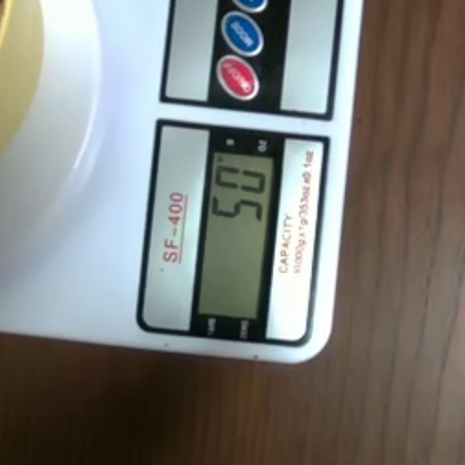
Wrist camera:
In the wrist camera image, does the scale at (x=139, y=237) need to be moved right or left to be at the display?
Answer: right
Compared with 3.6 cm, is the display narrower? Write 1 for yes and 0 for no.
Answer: 1
